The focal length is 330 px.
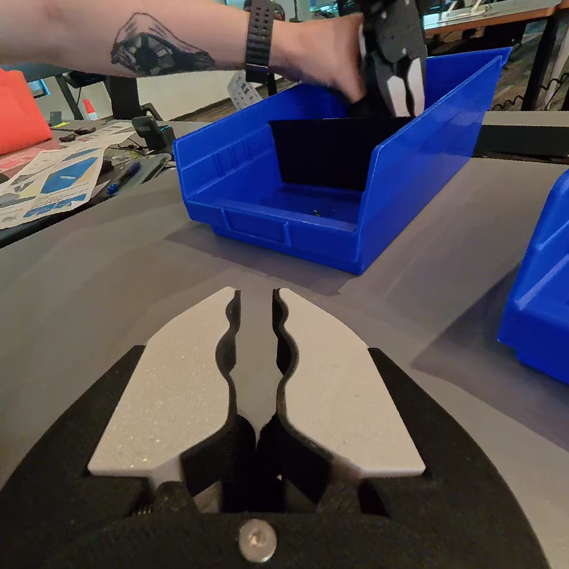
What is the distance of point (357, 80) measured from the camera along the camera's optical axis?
386 millimetres

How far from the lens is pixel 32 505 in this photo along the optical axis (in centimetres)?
5.0

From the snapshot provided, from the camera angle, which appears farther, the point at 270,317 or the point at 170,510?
the point at 270,317

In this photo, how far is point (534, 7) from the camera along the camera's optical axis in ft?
5.91

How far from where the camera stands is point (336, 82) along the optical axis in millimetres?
391

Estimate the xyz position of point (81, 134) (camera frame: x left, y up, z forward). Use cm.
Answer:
(87.5, 62.2, 139.1)

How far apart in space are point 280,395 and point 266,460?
0.11 meters

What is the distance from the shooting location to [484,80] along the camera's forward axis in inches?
13.36

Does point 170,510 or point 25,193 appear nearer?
point 170,510

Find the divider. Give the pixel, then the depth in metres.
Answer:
(323, 152), 0.393 metres

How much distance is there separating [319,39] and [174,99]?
18.226ft

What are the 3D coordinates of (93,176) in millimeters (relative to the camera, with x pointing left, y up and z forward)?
(378, 204, 633)

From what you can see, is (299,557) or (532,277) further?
(532,277)

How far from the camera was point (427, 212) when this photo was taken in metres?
0.35

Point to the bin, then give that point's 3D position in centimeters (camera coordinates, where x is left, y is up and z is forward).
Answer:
[289, 228], at (-0.2, 4.2, 27.5)

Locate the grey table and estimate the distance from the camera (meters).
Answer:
[78, 304], 0.311 meters

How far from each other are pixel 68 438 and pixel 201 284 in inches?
9.79

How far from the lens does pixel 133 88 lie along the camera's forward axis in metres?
1.97

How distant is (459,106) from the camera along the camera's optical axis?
30.9 centimetres

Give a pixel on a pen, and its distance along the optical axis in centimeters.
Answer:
(124,177), 66.5 centimeters

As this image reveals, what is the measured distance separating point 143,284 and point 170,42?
9.44 inches

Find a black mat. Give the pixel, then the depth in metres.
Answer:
(530, 141), 0.441 metres

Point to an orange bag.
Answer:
(1, 109)
